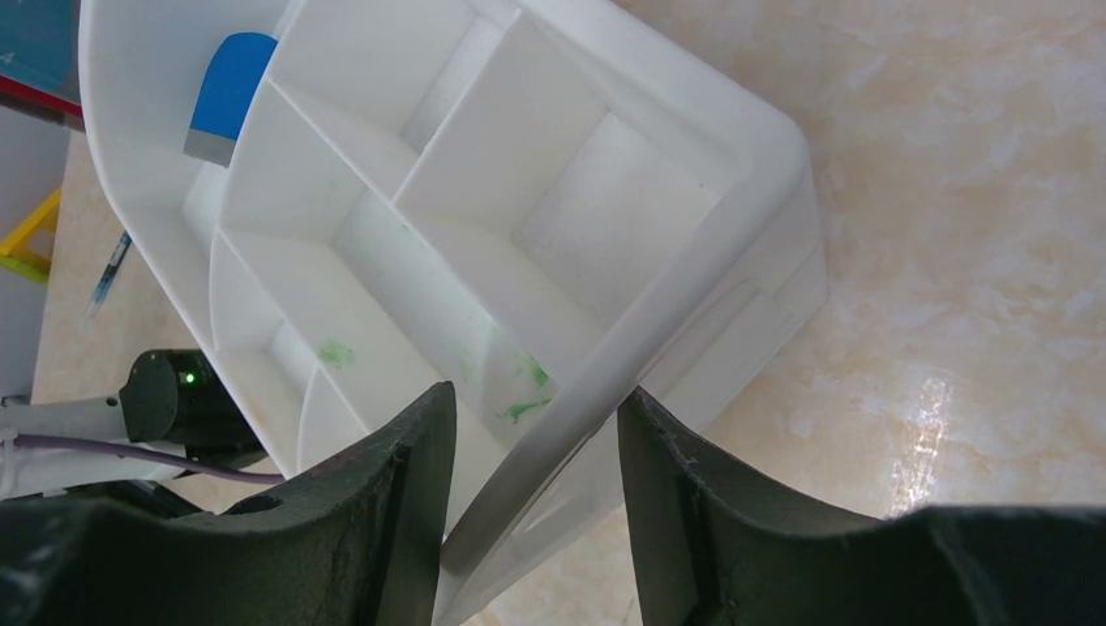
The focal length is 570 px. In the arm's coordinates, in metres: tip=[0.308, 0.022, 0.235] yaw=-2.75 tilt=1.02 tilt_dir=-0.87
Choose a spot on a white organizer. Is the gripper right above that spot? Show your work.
White organizer: pixel (497, 150)
Spot straight below the gripper: (700, 377)
Offset right in the picture ≈ -0.036 m
Offset up in the picture ≈ 0.085 m
Picture right, in the arm's axes = (cos(yaw), sin(yaw)) = (cos(-2.75), sin(-2.75)) = (-0.924, -0.382)
Picture up, in the arm's axes = (-sin(yaw), cos(yaw)) = (0.382, -0.924)
Move = offset right · picture right + offset up · picture up = -0.036 · (-0.924, -0.382) + 0.085 · (0.382, -0.924) = (0.066, -0.065) m
Goal = tip + move = (0.308, 0.022) + (0.066, -0.065) = (0.374, -0.043) m
Length of the move = √(0.066² + (-0.065)²) = 0.093 m
Lined up (within 0.02 m)? 0.093 ≥ 0.02, so no
